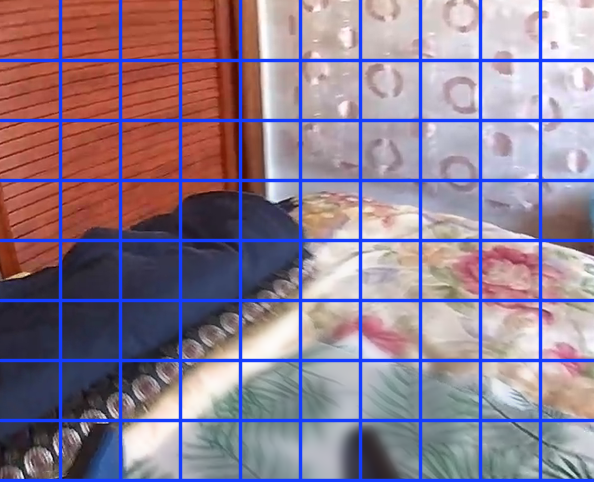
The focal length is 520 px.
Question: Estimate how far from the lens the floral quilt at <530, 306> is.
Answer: 1028 millimeters.

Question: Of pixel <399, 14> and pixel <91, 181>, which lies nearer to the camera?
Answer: Pixel <91, 181>.

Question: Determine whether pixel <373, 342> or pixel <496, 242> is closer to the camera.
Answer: Pixel <373, 342>.

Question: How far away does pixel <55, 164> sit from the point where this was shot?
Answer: 849 millimeters.

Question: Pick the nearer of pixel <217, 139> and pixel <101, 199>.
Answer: Pixel <101, 199>.

